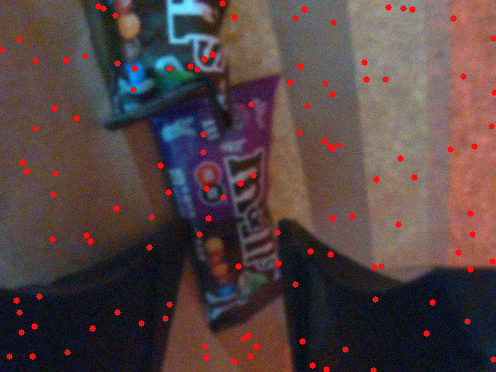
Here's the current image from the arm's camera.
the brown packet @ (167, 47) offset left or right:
1.9cm to the left
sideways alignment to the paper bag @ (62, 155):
5.4cm to the left
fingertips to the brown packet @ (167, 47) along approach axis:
1.8cm
